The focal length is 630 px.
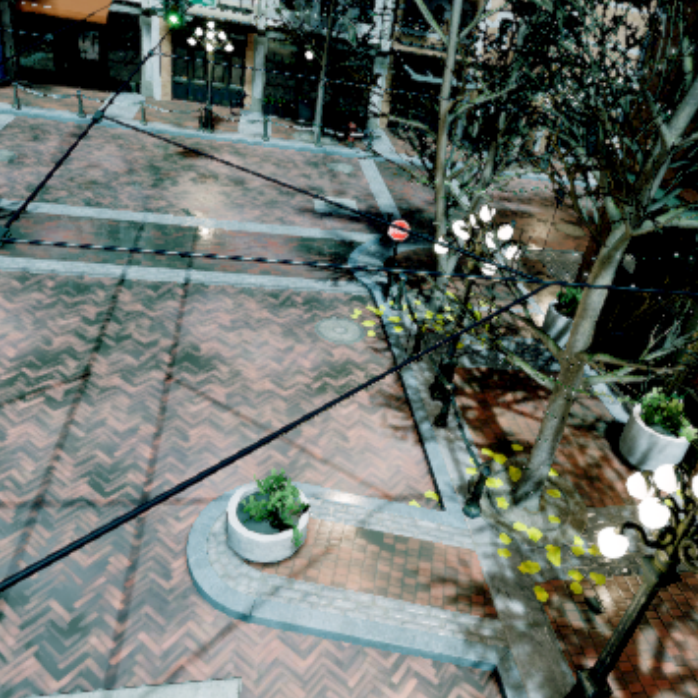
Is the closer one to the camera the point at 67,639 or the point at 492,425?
the point at 67,639

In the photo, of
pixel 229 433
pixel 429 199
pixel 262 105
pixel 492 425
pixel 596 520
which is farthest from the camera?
pixel 262 105

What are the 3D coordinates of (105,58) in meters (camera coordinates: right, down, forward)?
(-9.58, -11.62, 25.79)

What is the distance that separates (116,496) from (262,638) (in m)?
2.93

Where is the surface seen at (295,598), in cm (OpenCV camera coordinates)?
(-60, 299, 773)

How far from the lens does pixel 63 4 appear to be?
23.5 meters

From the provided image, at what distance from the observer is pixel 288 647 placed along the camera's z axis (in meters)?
7.35

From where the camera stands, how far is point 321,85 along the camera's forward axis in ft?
78.8

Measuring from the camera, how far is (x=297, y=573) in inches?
317

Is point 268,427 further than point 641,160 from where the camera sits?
Yes

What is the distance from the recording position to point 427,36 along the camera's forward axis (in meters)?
26.5

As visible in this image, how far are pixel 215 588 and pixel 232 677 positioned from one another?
1044 mm

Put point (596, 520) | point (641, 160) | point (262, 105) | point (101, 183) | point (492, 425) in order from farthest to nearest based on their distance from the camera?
1. point (262, 105)
2. point (101, 183)
3. point (492, 425)
4. point (596, 520)
5. point (641, 160)

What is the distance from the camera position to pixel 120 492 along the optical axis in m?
8.99

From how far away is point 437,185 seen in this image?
12.6 m

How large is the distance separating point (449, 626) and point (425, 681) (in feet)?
2.29

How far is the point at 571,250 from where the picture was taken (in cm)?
1889

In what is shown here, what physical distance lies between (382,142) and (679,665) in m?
22.8

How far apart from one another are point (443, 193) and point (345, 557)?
757 cm

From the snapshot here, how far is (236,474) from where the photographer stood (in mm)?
9518

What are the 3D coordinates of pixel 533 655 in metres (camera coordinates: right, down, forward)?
(2.22, 3.65, 7.40)

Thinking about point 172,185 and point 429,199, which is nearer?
point 172,185

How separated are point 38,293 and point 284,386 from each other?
545cm
